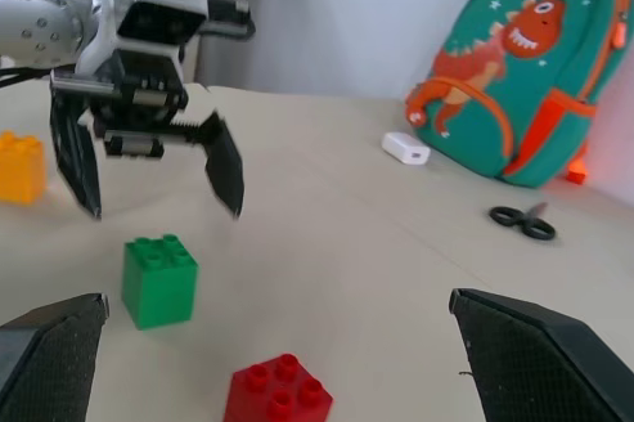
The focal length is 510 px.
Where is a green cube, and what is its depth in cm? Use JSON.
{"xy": [158, 268], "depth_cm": 26.7}
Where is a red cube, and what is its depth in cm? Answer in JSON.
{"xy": [279, 404], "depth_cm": 20.6}
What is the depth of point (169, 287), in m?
0.28
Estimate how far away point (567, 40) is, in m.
0.60
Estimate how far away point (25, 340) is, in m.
0.07
